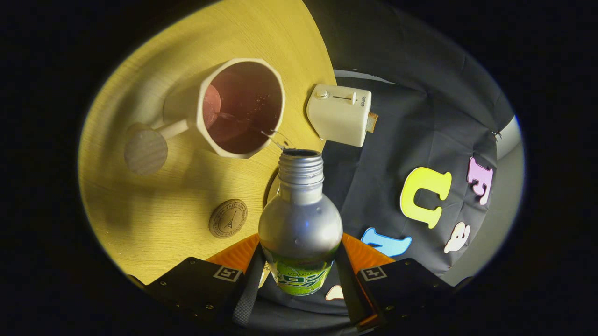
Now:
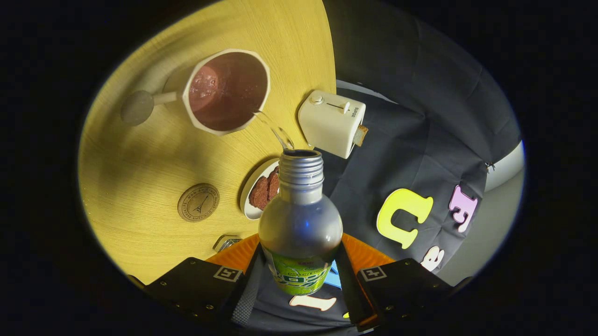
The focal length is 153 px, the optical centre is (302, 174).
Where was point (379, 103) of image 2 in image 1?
[380, 86]
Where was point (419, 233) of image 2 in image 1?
[443, 210]
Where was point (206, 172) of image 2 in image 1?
[230, 188]
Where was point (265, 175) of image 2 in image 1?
hidden
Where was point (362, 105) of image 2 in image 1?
[368, 93]
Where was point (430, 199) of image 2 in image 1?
[448, 175]
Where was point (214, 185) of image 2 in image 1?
[240, 199]
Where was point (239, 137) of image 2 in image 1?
hidden
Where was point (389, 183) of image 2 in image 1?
[406, 163]
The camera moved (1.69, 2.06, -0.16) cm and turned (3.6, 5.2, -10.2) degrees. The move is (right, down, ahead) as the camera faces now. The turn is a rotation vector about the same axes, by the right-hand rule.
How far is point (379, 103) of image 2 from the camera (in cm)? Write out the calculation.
In image 1: (380, 86)
Lens distortion: too large to triangulate
Estimated depth ~ 75.7 cm
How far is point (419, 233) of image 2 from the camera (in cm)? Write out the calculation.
In image 1: (443, 210)
Lens distortion: too large to triangulate
Estimated depth ~ 55.1 cm
